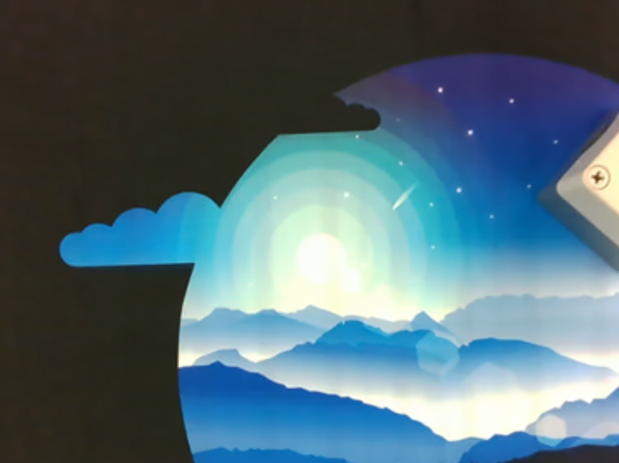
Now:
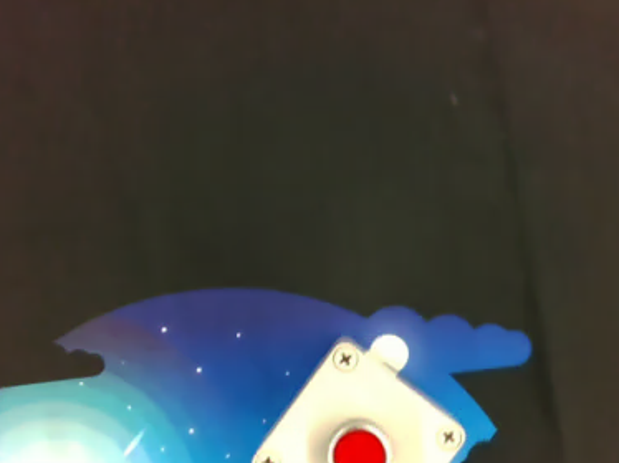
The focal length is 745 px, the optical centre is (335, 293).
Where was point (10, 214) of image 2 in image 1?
out of view
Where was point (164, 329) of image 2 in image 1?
[440, 90]
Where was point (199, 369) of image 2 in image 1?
[470, 132]
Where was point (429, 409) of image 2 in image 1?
out of view
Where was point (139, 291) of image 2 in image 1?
[419, 51]
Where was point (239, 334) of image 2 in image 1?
[512, 101]
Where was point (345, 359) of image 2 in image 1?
out of view
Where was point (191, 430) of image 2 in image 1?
[459, 189]
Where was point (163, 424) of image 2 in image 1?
[433, 181]
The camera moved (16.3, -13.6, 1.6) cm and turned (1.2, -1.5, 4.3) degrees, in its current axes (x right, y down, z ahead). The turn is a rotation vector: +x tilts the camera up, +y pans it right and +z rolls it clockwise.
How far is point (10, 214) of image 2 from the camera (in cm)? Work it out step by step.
Match in image 1: out of view, so can't triangulate
Depth by eye ≈ 42.9 cm
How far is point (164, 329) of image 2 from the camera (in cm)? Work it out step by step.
Match in image 1: (440, 90)
Lens distortion: small
Without the rotation = (440, 90) rotated by (-1.2, 1.5, -4.3) degrees = (444, 98)
Disparity in x = 444 - 164 = 280 px
Pixels from centre = 444 - 335 = 109 px
Depth = (focal length * move right - pixels from centre * move ahead) / disparity = (745 * 16.3 - 109 * 1.6) / 280 = (12143.5 - 174.4) / 280 = 11969.1 / 280 = 42.7 cm
